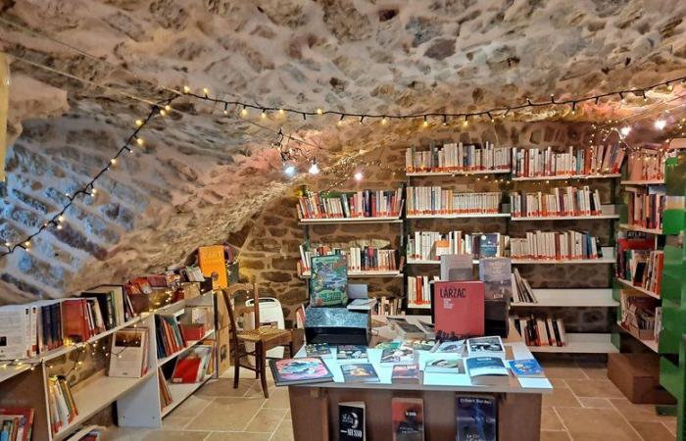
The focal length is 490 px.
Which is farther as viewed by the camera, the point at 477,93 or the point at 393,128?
the point at 393,128

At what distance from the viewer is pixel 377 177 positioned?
5.47 meters

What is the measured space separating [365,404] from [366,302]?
2.23 ft

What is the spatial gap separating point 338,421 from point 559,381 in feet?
9.44

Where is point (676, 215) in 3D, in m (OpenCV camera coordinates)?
(2.55, -0.04, 3.76)

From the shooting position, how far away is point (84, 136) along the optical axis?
9.72ft

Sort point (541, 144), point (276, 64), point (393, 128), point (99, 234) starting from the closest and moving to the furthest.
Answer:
point (276, 64)
point (99, 234)
point (393, 128)
point (541, 144)

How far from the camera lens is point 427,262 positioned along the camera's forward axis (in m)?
5.13

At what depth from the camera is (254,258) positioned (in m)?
5.76

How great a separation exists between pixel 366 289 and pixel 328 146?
1422 millimetres

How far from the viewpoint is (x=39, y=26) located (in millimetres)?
1765

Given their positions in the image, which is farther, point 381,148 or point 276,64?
point 381,148

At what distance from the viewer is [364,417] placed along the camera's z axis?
2.58 metres

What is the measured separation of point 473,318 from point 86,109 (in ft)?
8.01

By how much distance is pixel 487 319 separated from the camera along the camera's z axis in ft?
9.65

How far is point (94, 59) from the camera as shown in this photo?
1997 millimetres

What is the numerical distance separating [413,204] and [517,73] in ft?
7.32

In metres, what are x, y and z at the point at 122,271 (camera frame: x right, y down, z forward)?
(-1.70, 0.40, 3.80)

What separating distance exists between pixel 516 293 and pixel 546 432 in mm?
1609

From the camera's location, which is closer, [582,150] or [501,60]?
[501,60]

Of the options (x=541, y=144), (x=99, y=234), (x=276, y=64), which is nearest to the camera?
(x=276, y=64)

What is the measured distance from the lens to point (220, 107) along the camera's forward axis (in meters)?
2.74

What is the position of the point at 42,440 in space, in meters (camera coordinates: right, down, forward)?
(-1.77, 1.30, 2.91)
